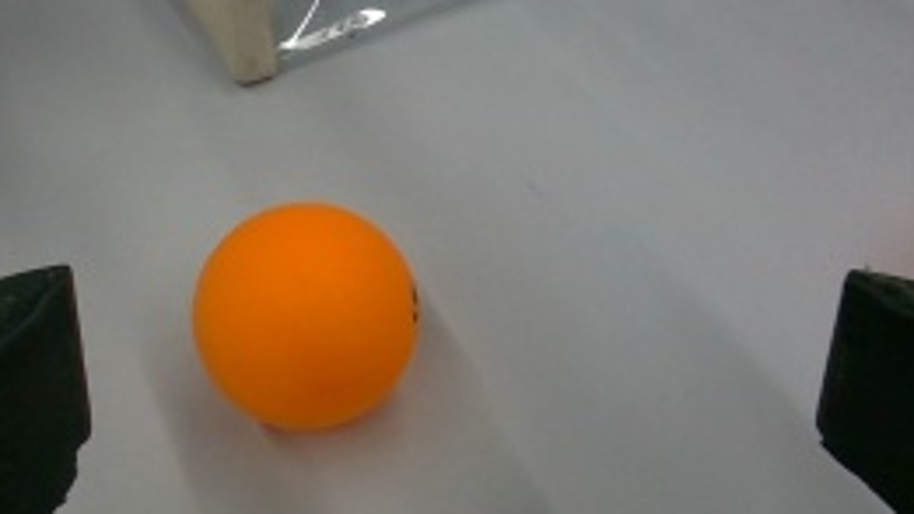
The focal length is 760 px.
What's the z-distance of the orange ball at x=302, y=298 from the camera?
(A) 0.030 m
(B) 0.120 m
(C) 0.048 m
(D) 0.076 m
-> (B)
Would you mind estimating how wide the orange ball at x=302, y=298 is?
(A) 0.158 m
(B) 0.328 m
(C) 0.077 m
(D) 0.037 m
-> (D)
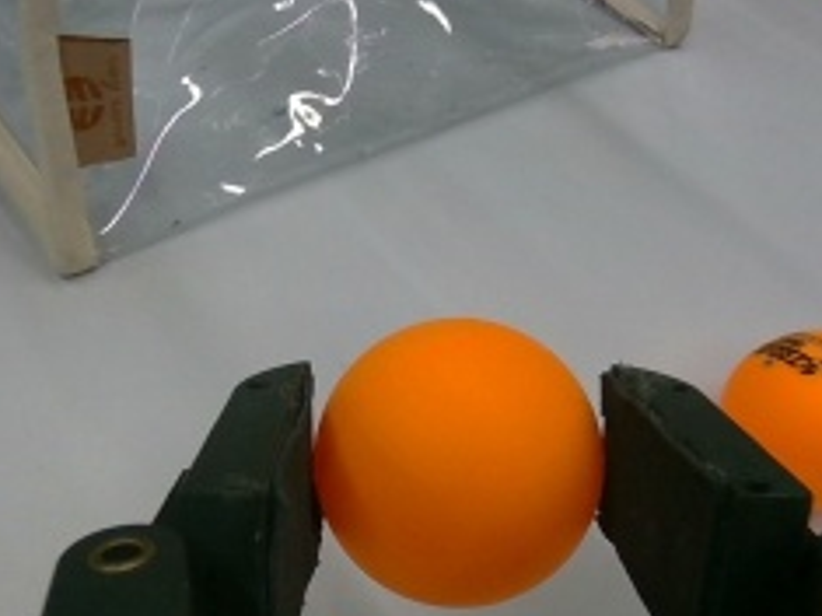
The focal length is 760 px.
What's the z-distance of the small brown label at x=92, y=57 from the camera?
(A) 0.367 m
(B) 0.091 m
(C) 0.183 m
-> (C)
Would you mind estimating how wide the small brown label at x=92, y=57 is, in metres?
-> 0.015 m
